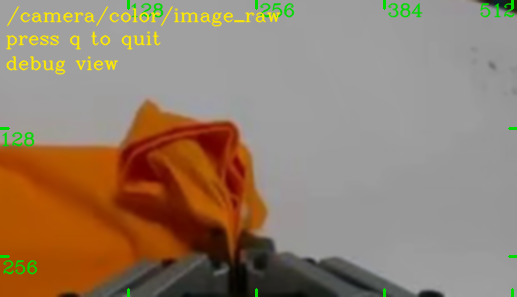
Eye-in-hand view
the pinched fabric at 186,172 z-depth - 10 in
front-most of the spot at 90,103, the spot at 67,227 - The spot at 67,227
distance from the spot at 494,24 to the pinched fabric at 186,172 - 26 in
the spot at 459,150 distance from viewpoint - 21 in
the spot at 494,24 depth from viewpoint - 31 in
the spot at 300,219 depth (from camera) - 16 in
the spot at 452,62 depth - 26 in
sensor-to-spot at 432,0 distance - 29 in
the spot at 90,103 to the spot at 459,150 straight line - 14 in
